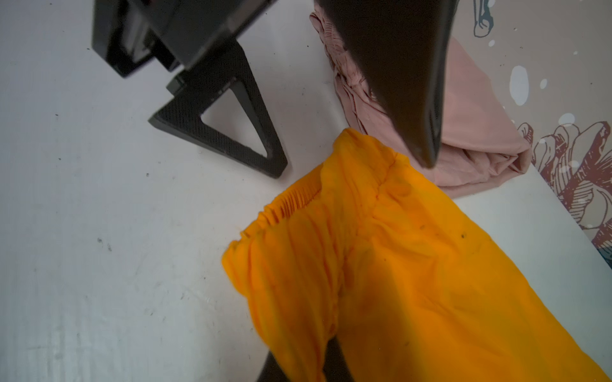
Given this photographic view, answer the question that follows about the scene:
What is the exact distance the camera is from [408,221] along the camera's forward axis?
0.160 meters

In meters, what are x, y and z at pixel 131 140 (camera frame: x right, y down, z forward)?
(-0.121, -0.031, 0.150)

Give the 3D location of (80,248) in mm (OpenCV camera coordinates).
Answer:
(-122, 31, 117)

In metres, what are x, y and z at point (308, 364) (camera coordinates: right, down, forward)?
(0.001, 0.048, 0.062)

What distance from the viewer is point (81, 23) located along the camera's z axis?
0.173m

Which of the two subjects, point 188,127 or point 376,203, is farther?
point 376,203

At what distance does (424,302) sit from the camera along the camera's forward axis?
0.145 m

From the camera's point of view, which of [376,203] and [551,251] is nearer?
[376,203]

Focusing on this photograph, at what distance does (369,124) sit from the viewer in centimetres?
24.2

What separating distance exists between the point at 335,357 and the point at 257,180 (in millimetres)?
130

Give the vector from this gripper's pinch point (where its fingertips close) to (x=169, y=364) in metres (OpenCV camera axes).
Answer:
(-0.069, 0.035, 0.016)

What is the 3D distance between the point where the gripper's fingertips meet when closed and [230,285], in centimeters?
6.2

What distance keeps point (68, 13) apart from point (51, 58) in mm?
50

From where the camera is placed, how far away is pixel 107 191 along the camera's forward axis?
132 mm

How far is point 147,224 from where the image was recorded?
0.435 ft

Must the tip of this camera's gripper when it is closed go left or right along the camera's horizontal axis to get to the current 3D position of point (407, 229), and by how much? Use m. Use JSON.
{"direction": "right", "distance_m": 0.077}

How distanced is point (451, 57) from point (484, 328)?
34.3cm

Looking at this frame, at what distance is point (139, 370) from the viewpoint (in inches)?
4.17

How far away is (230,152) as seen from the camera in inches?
5.07

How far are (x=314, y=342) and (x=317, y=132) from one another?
7.07 inches

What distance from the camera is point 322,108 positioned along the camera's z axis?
238 mm

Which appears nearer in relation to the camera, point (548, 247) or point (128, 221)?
point (128, 221)

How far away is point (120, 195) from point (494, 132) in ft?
1.275

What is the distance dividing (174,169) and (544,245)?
0.443 m

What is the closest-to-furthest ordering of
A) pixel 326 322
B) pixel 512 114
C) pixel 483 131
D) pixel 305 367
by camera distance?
1. pixel 305 367
2. pixel 326 322
3. pixel 483 131
4. pixel 512 114

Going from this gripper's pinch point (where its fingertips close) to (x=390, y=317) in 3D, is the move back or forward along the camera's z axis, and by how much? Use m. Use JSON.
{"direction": "forward", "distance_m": 0.042}

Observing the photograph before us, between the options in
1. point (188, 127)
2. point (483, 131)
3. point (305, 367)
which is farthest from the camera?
point (483, 131)
